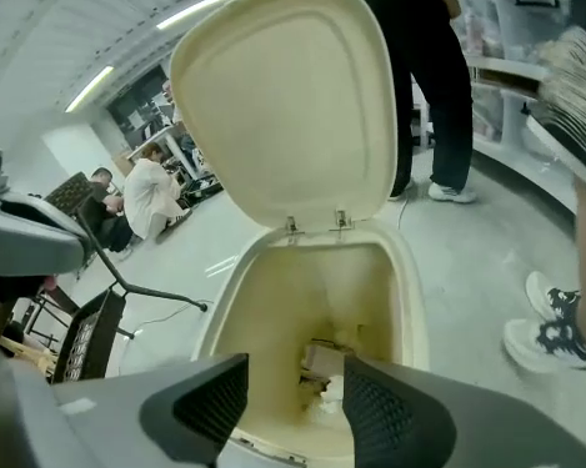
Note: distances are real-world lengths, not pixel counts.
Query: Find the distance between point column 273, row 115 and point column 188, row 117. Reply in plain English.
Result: About 86 millimeters.
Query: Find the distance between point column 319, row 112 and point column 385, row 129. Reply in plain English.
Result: About 57 millimeters.
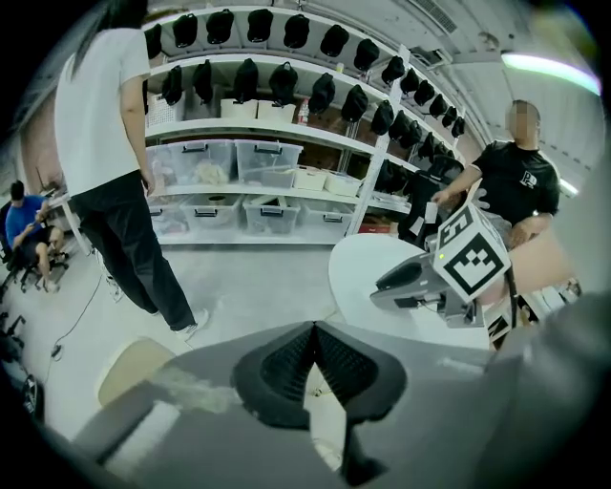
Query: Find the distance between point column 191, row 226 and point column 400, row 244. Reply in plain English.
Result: About 1346 millimeters.
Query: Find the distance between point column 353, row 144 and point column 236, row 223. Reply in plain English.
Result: About 1066 millimeters.
